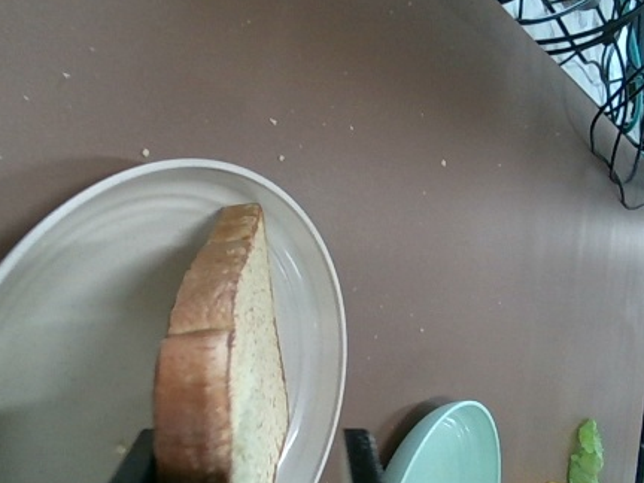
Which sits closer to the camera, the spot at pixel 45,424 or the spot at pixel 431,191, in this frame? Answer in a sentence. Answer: Comparing the spot at pixel 45,424 and the spot at pixel 431,191, the smaller distance from the camera belongs to the spot at pixel 45,424.
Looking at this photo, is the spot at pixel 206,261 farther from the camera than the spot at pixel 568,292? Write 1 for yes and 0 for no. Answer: 0
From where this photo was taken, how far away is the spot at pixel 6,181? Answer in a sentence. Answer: Seen from the camera, the spot at pixel 6,181 lies at a depth of 0.19 m.
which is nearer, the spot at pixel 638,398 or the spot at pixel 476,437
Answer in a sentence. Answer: Depth-wise, of the spot at pixel 638,398 and the spot at pixel 476,437, the nearer is the spot at pixel 476,437.
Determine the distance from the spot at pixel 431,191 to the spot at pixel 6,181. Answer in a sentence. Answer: The spot at pixel 6,181 lies at a distance from the spot at pixel 431,191 of about 0.31 m.
